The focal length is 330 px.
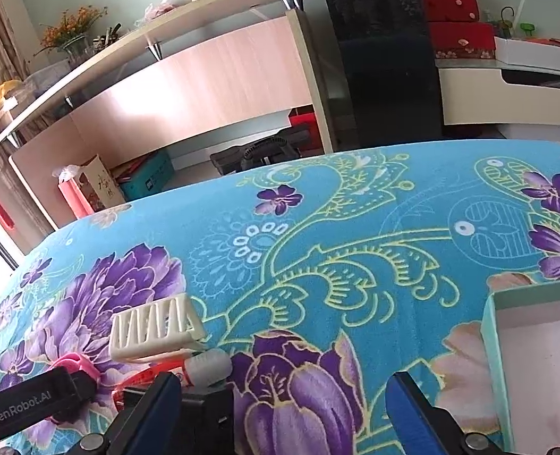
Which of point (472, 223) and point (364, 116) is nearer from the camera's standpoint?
point (472, 223)

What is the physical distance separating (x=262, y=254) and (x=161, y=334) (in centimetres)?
10.5

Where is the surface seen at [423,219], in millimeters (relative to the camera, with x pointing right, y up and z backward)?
(104, 9, -221)

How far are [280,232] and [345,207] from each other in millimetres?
55

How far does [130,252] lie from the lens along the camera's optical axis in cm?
31.3

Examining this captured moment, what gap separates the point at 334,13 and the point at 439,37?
46.8 centimetres

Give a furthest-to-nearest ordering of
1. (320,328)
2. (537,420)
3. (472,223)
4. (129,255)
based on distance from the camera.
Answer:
(129,255), (472,223), (320,328), (537,420)

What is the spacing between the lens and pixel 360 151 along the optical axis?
0.328 metres

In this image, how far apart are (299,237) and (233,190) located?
0.118 m

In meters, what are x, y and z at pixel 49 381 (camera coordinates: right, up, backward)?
(-0.119, -0.071, -0.121)

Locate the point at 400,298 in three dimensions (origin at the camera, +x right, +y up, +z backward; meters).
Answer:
(0.071, -0.040, -0.179)

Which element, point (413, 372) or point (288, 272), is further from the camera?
point (288, 272)

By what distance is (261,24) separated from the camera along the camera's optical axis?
109.4 cm

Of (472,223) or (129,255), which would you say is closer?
(472,223)

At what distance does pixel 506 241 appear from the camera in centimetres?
18.4

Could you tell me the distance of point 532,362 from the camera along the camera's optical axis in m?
0.117

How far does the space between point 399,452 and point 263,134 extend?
1.548m

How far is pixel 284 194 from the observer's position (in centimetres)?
29.4

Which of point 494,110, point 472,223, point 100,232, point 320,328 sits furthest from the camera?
point 494,110

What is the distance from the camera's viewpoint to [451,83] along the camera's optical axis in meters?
0.986

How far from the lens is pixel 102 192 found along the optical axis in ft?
4.168

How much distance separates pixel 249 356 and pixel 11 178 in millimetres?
1527

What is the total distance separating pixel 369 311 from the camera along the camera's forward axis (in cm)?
17.9
